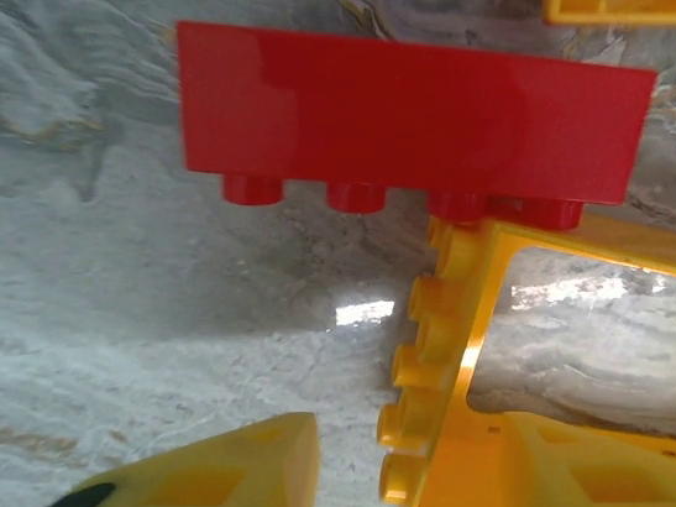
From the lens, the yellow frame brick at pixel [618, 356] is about 12 cm away.
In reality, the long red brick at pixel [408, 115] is 2 cm wide.
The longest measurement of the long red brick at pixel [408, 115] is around 6 cm.
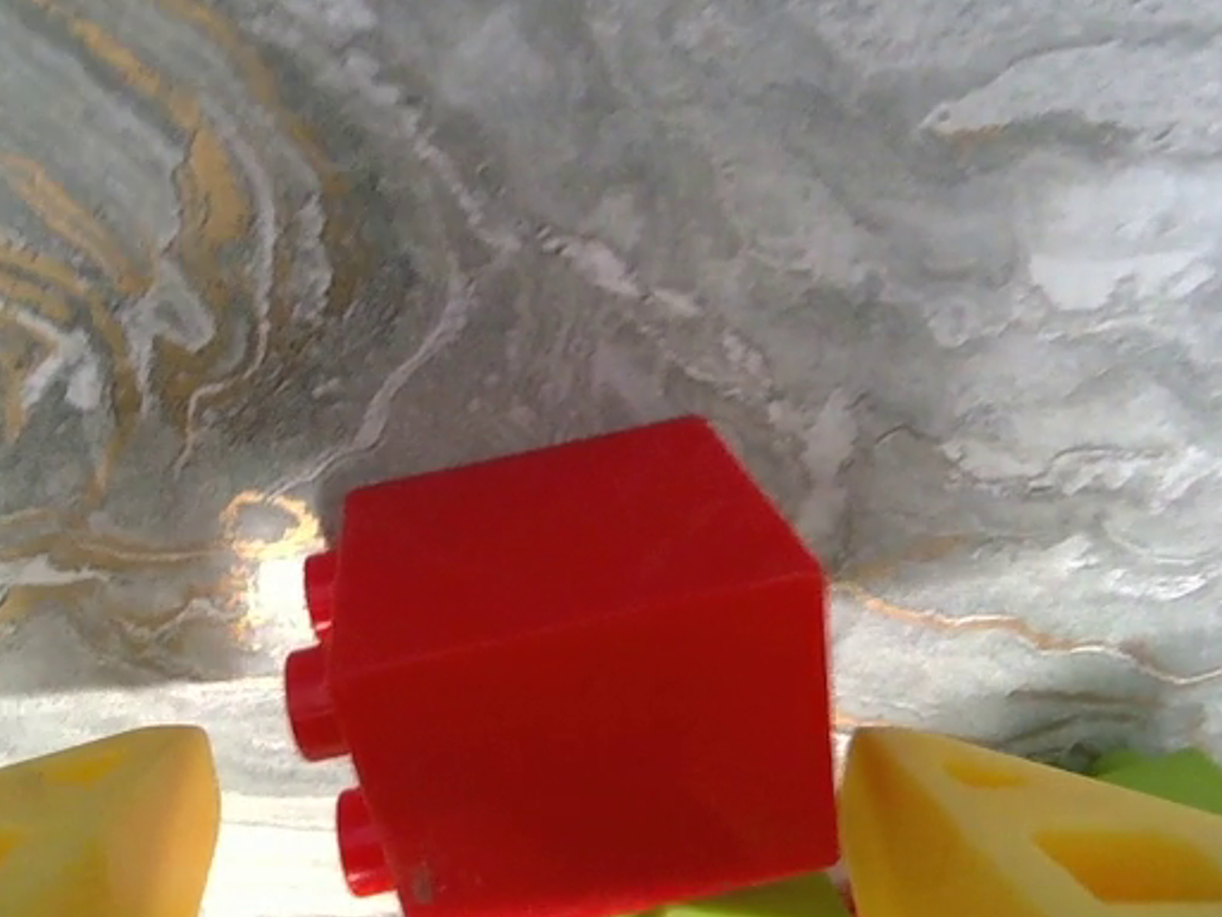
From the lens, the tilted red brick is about 7 cm away.
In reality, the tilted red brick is 4 cm wide.
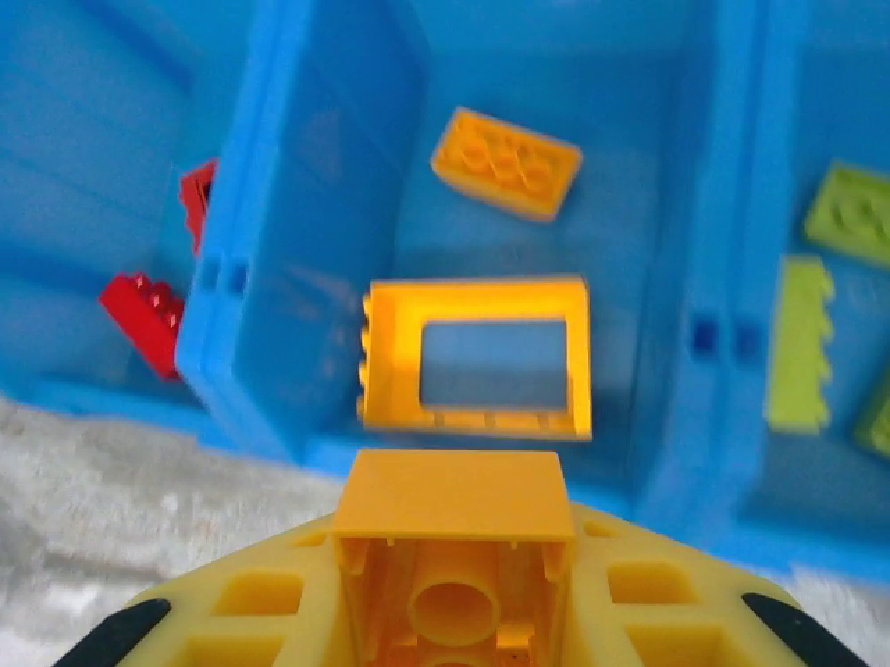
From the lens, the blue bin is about 19 cm away.
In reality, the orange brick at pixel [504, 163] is 4 cm wide.
